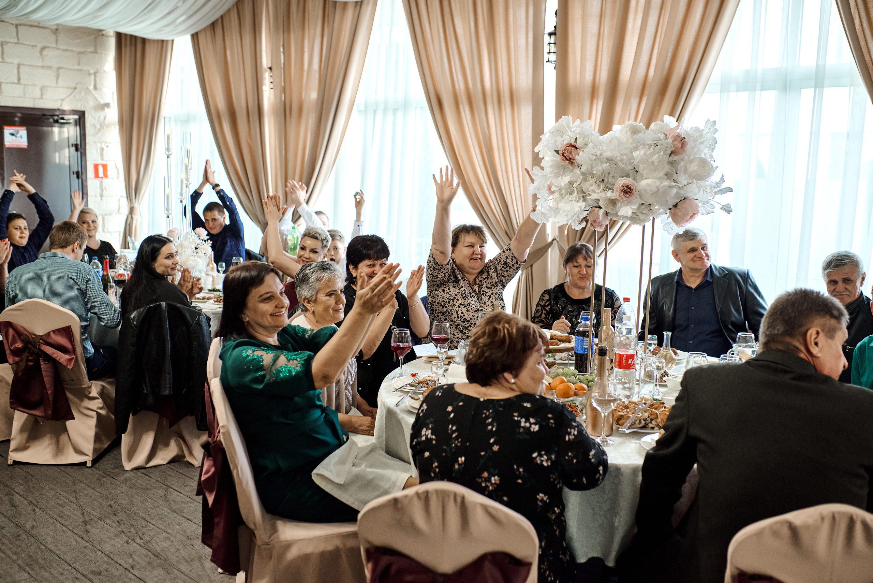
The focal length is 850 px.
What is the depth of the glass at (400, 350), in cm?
354.1
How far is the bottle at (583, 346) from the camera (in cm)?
338.6
